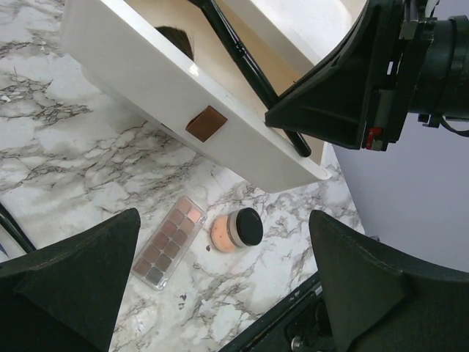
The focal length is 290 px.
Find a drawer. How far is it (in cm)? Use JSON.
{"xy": [110, 36], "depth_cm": 20.5}
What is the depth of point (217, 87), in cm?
22.7
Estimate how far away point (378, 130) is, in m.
0.196
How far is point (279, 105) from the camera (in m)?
0.234
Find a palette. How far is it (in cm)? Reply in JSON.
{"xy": [155, 263], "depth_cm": 37.5}
